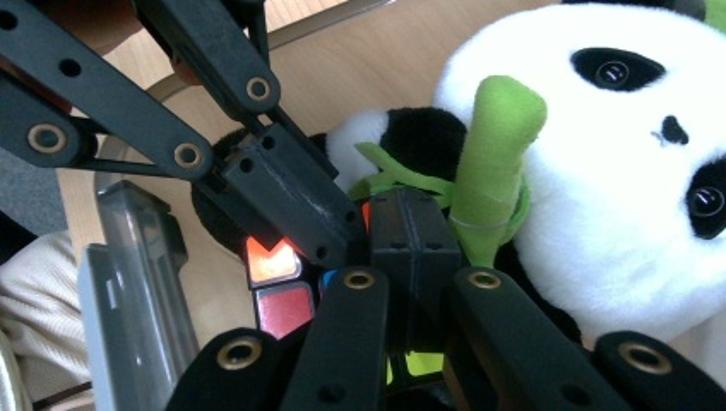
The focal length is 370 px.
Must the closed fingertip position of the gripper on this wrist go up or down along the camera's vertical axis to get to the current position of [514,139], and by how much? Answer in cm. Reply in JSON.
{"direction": "up", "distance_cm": 2.0}

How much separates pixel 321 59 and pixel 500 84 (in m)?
0.249

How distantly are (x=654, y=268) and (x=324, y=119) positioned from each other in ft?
0.710

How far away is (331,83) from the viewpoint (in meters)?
0.288

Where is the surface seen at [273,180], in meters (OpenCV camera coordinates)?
(-0.024, -0.006, 0.098)

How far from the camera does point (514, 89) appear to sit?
76 mm

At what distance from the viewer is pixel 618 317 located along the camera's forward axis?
4.56 inches

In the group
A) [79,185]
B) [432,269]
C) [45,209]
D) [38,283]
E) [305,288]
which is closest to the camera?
[432,269]

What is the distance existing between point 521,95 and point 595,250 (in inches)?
2.59

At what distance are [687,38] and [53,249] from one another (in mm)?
418

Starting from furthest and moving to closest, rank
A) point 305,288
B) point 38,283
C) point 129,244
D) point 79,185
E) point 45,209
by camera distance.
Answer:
point 45,209 > point 38,283 > point 79,185 > point 129,244 > point 305,288

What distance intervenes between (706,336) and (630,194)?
0.508 ft

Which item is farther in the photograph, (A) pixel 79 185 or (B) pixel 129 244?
(A) pixel 79 185

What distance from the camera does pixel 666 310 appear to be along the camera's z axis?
0.387 feet

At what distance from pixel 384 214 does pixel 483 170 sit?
0.025m

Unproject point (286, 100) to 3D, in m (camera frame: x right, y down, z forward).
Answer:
(-0.058, -0.080, 0.284)

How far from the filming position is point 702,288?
0.387 feet

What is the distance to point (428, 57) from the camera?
0.294 metres

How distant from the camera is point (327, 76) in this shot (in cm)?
29.2

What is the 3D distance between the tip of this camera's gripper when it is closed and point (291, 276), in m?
0.039

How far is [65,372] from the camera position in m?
0.254

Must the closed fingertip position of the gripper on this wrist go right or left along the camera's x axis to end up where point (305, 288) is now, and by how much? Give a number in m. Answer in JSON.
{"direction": "left", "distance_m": 0.027}

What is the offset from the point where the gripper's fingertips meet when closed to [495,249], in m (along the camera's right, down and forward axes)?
(0.026, 0.005, -0.015)

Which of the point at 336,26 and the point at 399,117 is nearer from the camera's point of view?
the point at 399,117

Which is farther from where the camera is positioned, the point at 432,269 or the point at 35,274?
the point at 35,274

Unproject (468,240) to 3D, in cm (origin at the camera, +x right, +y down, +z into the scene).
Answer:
(2.7, 0.9, 9.4)

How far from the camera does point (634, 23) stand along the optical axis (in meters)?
0.134
